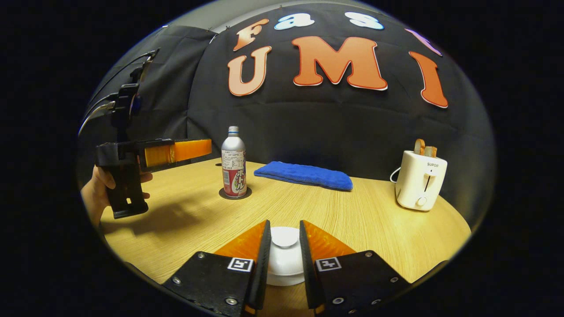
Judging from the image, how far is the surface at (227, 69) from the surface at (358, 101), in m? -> About 0.675 meters.
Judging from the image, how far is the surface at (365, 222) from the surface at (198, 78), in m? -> About 1.184 meters.
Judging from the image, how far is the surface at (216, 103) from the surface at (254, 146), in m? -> About 0.373 meters.
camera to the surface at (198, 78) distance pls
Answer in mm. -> About 662 millimeters.
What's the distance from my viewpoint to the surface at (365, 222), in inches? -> About 8.4 inches.
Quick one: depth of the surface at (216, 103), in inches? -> About 25.2 inches.
